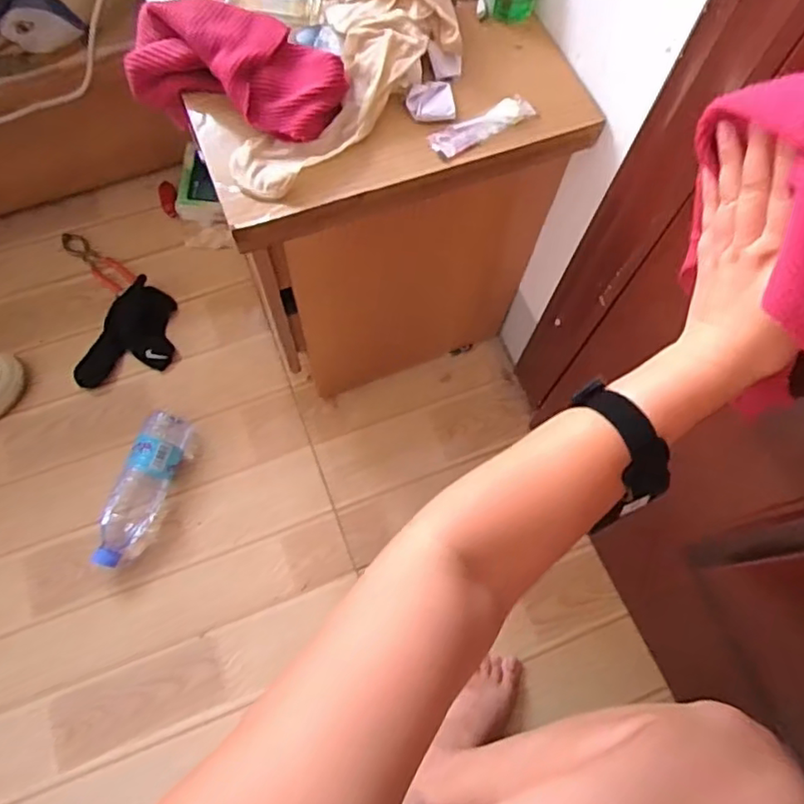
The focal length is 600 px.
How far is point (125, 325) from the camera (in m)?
0.922
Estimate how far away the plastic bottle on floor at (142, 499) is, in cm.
82.5
